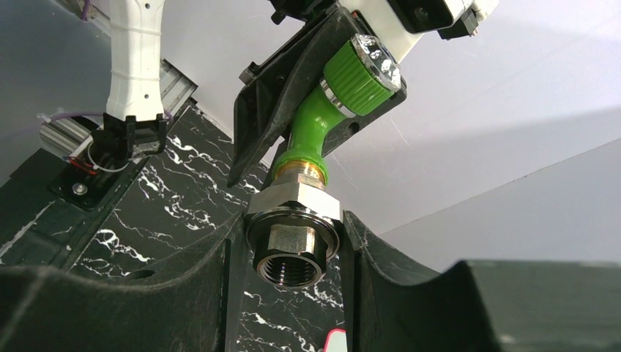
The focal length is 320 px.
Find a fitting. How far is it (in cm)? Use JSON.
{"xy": [294, 219], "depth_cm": 11.9}
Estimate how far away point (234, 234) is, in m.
0.113
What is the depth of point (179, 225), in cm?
60.3
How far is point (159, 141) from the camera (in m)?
0.503
